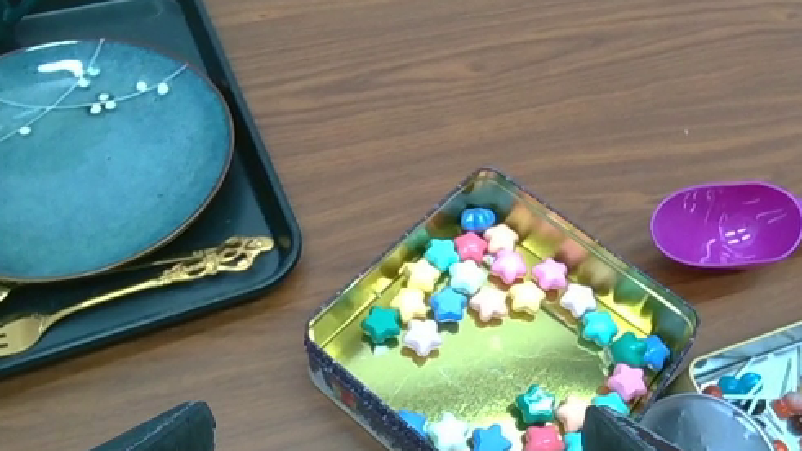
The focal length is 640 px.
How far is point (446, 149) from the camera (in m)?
0.487
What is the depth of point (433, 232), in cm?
41.2
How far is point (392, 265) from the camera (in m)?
0.395
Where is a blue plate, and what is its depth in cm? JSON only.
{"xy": [64, 157], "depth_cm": 43.6}
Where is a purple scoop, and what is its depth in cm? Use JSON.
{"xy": [709, 226], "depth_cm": 44.6}
